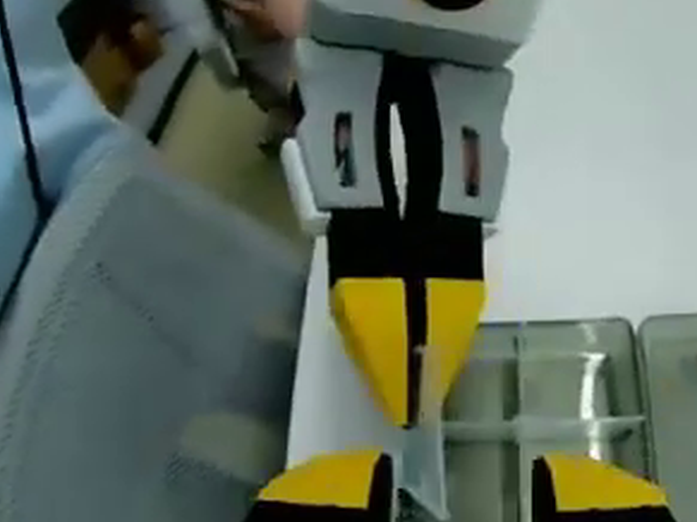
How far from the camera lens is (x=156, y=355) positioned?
0.283 meters

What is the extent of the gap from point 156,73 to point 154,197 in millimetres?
1803

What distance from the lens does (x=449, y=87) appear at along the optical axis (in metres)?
0.170

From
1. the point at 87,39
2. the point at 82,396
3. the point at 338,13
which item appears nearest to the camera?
the point at 338,13

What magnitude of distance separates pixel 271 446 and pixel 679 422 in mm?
253

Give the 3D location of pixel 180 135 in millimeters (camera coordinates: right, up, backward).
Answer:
(-635, 445, -1767)

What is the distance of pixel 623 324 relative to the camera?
218mm

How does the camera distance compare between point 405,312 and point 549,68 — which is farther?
point 549,68

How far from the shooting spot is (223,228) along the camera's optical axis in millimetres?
312

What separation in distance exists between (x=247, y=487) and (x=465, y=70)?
28.5cm

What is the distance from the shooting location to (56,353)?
0.236 metres

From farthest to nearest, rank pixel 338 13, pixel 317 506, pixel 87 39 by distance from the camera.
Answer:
1. pixel 87 39
2. pixel 338 13
3. pixel 317 506

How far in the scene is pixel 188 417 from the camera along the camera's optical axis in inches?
11.62

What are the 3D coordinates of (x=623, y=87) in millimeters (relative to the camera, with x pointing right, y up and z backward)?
(219, 142, -349)

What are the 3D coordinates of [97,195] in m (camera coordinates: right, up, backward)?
(-0.139, 0.033, -0.251)

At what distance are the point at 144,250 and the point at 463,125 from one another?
0.196 metres

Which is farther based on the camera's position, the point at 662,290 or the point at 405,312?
the point at 662,290

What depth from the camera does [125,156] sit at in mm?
263

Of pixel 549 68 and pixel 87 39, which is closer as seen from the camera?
pixel 549 68

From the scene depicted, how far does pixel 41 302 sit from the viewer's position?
0.753 feet

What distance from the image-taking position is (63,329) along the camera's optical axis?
0.786 ft

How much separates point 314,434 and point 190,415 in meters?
0.079

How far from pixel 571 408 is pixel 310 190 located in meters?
0.189
